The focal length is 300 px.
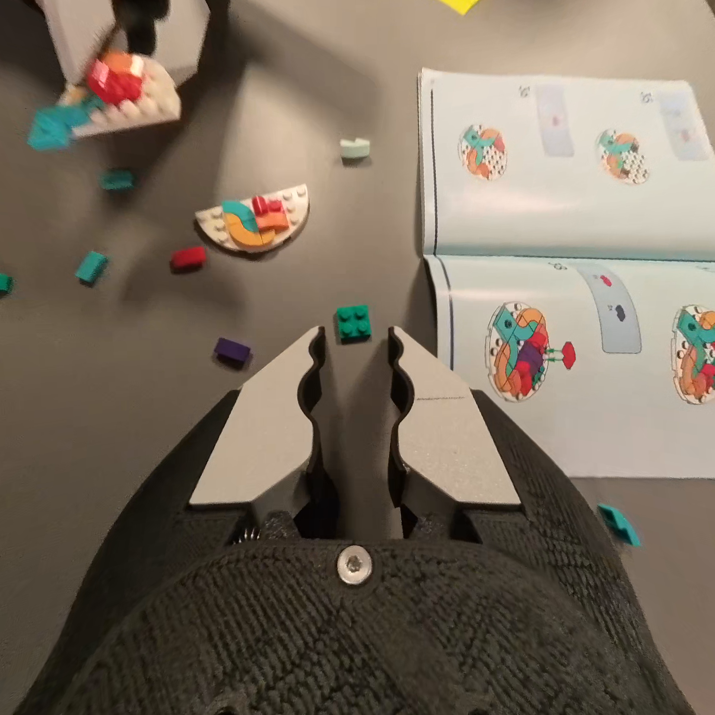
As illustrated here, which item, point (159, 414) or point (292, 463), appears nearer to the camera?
point (292, 463)

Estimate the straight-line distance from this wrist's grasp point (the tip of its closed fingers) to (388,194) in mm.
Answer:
86

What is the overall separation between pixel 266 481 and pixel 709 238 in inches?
9.79

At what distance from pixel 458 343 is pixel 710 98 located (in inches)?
9.73

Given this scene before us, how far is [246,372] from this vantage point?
6.01 inches

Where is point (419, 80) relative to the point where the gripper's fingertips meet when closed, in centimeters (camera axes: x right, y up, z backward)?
(4.0, 16.3, -3.8)

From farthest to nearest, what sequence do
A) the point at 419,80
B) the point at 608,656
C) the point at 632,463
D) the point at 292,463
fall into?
the point at 419,80 → the point at 632,463 → the point at 292,463 → the point at 608,656

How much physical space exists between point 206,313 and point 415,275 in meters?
0.114

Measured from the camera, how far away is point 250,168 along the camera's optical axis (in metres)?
0.177

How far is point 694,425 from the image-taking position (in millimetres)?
136

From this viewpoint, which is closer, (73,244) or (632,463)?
(632,463)

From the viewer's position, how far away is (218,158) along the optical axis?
0.585 ft

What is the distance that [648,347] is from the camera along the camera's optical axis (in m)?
0.133

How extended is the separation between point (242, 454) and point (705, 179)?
0.908 ft

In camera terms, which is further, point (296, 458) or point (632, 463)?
point (632, 463)

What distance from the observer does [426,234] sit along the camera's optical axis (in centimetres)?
16.4

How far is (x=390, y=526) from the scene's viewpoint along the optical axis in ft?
0.455

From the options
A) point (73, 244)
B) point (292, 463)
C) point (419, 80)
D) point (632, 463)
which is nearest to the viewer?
point (292, 463)

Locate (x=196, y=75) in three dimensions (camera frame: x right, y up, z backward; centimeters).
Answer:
(-10.2, 17.8, -19.0)

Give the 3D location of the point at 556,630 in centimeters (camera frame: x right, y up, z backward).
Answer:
(2.9, -3.9, -4.3)

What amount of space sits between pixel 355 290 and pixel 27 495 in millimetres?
184

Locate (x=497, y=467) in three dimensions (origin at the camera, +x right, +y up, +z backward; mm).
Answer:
(33, -26, -71)

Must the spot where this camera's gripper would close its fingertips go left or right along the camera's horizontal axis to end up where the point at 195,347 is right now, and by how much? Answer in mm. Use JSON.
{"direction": "left", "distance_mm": 83}

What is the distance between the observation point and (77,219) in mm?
169

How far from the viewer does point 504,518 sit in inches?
2.39

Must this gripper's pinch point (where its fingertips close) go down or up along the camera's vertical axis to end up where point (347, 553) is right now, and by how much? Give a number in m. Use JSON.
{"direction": "down", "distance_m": 0.048}

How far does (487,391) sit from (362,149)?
15.2 centimetres
